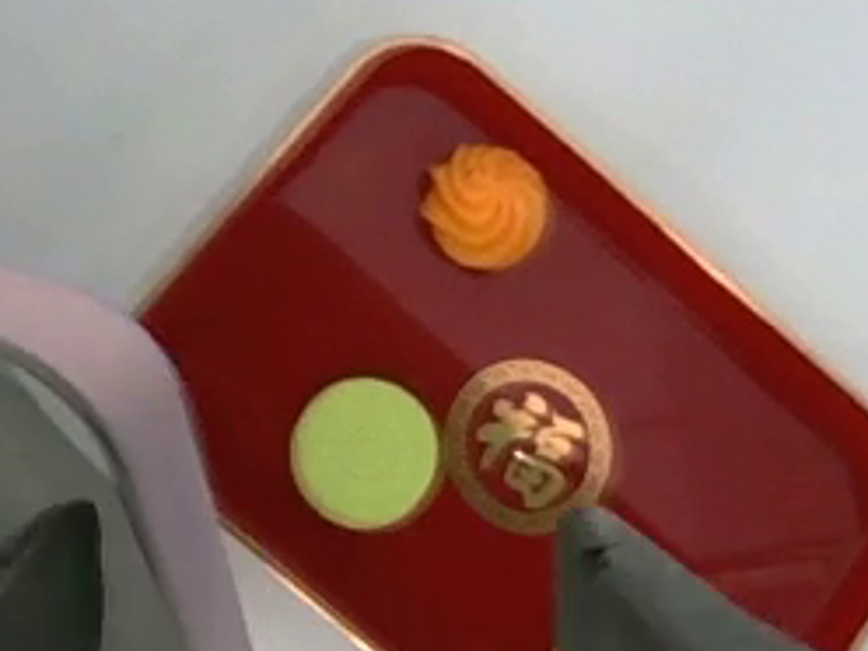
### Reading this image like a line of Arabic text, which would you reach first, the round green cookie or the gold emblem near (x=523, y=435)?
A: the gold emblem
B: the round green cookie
A

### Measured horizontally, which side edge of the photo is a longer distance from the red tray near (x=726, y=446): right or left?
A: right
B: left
B

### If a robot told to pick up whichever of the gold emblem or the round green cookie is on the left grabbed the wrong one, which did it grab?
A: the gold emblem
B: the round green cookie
A

